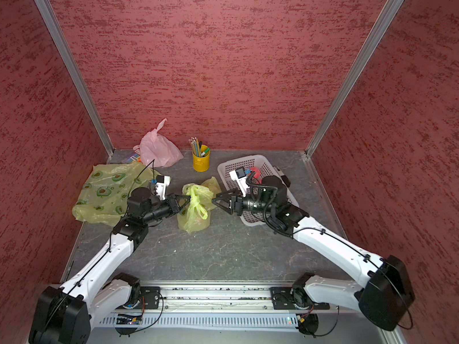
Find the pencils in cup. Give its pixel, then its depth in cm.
(196, 145), 104.0 cm
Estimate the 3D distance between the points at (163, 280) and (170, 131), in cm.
74.1
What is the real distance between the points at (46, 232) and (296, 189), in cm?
110.6
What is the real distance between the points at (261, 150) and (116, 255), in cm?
98.0
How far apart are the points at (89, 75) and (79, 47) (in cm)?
11.3
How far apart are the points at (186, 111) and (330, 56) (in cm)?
66.2
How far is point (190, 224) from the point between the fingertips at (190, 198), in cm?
10.0
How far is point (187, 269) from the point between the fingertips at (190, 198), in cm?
29.7
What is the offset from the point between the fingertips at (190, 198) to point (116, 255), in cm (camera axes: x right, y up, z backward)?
-17.3, -10.8, 24.3
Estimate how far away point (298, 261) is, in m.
0.846
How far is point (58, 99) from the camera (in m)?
0.818
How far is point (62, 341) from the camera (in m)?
0.391
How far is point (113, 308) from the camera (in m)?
0.577
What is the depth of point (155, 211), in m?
0.666
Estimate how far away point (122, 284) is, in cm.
63.5
